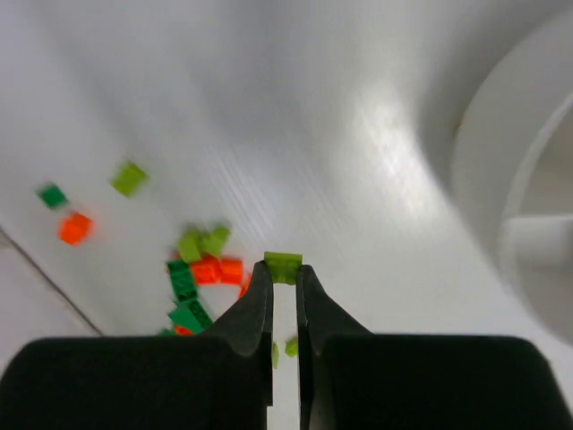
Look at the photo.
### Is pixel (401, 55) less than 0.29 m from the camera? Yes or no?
Yes

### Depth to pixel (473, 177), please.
Roughly 16.4 cm from the viewpoint.

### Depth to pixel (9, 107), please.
Around 22.2 cm.

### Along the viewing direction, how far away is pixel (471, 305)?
25.4 cm from the camera.

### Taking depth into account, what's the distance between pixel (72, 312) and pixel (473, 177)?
Roughly 31.3 cm.

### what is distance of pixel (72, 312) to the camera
29.2 cm from the camera.

